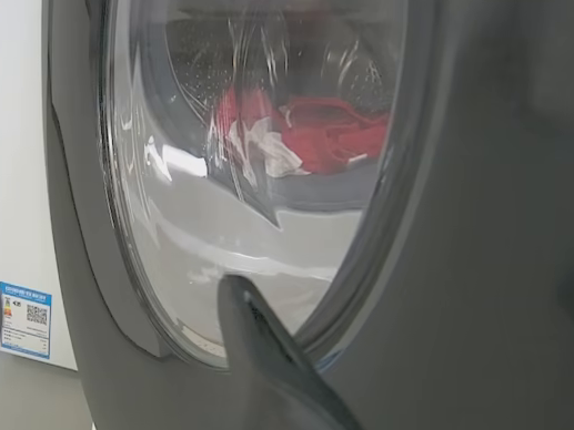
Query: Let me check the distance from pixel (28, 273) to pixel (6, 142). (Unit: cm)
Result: Somewhere around 15.7 centimetres.
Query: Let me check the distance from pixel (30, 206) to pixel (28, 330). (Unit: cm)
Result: Somewhere around 17.6 centimetres.
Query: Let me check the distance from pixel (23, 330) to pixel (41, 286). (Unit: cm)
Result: Somewhere around 7.8 centimetres.
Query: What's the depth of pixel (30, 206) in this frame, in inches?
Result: 19.6 inches from the camera.
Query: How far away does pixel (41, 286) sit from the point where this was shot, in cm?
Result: Roughly 55.0 centimetres from the viewpoint.
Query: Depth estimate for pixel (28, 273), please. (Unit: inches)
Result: 21.3 inches or so.
